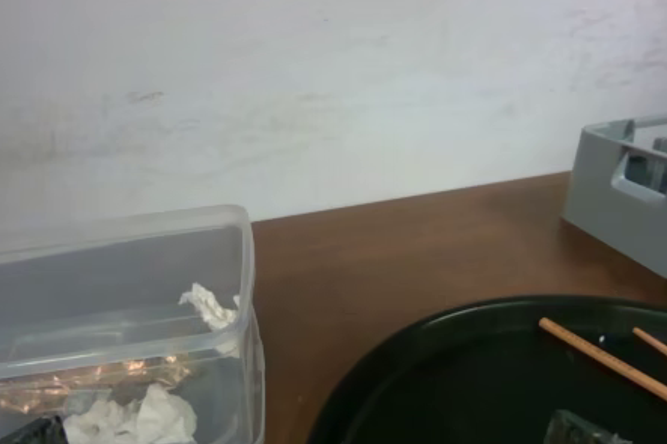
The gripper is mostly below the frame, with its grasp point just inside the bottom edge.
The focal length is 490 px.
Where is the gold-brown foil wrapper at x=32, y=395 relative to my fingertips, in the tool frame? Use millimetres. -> Left by 177 mm, down by 138 mm, forward by 172 mm.
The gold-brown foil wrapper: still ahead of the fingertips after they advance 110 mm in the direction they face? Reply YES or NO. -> YES.
